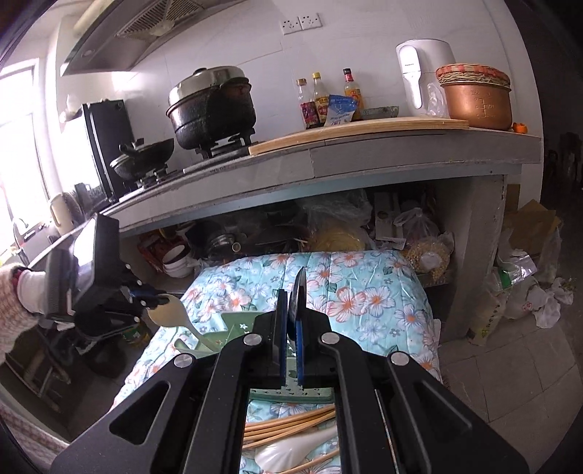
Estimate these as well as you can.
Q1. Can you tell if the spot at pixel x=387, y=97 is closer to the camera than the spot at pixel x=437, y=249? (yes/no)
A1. no

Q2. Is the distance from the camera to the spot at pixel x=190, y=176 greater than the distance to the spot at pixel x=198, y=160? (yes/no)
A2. no

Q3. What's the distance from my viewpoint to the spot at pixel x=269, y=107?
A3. 852mm

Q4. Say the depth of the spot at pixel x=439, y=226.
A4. 646mm

